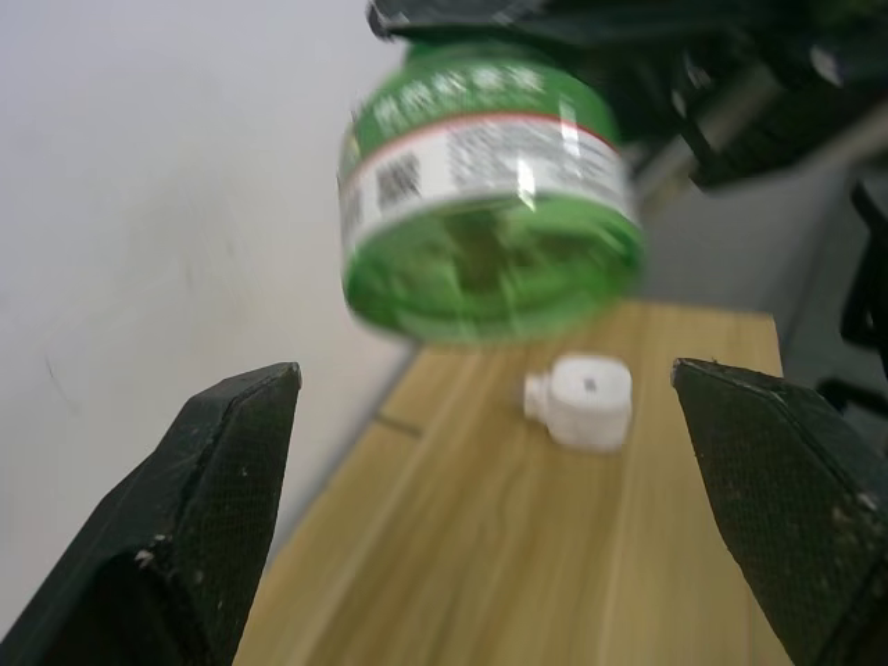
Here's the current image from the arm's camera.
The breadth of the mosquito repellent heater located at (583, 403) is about 7.5cm.
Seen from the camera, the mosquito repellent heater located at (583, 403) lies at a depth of 36.0cm.
